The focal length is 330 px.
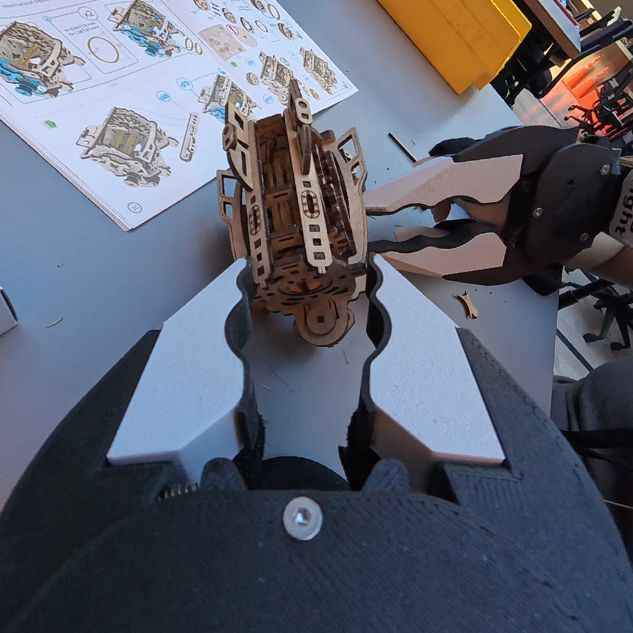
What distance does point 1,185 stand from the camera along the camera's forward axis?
5.42 inches

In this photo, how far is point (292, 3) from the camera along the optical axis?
1.088ft

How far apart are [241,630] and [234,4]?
1.299 feet

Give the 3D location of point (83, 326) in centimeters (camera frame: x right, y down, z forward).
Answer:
(-9.8, 0.4, 13.9)

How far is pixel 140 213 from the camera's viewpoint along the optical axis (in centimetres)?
16.6

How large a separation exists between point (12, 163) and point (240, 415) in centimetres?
16.6

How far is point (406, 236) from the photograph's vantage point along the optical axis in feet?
0.771

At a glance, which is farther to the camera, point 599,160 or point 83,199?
point 599,160

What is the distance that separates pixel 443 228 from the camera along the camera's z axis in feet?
0.751

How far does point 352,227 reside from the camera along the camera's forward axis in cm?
14.4

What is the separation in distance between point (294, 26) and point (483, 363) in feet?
1.299

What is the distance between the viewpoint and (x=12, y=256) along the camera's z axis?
5.22 inches

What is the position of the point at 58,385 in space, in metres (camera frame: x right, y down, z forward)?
(-0.099, 0.026, 0.128)

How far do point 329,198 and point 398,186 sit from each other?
2.27 inches

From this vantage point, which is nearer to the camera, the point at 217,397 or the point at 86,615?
the point at 86,615

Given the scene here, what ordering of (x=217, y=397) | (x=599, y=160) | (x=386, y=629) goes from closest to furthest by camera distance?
(x=386, y=629) < (x=217, y=397) < (x=599, y=160)

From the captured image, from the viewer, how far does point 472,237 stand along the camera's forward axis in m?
0.199
